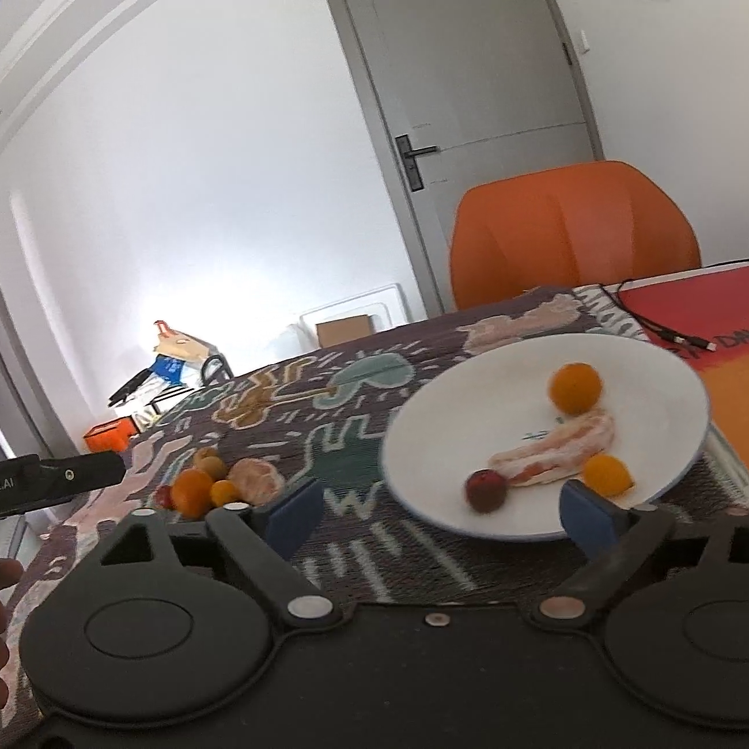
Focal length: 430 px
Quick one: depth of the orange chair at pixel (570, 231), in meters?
Looks like 0.782 m.

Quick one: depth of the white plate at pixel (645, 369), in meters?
Looks like 0.281 m.

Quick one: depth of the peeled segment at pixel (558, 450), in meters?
Looks like 0.245 m.

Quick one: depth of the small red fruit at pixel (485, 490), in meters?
Looks like 0.239 m.

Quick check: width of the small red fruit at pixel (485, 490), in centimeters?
roughly 2.6 cm

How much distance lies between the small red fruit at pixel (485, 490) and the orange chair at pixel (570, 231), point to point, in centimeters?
Straight line: 68.9 cm.

